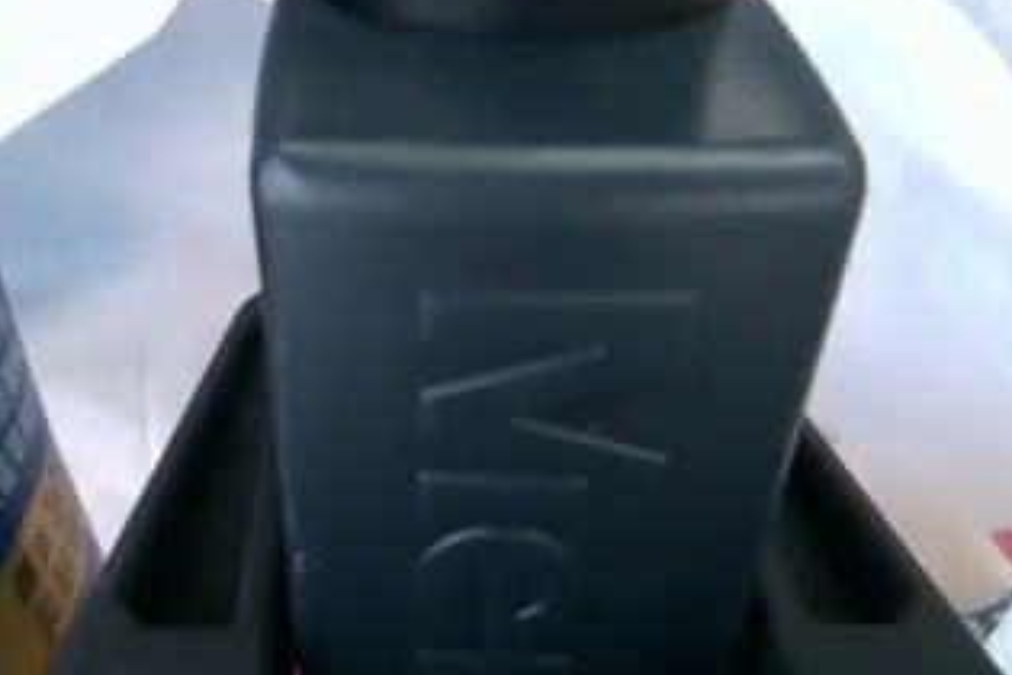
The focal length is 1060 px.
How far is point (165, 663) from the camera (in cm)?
7.4
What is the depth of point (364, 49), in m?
0.062
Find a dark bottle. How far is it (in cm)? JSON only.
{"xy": [560, 171], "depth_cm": 5.6}
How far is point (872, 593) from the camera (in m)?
0.083
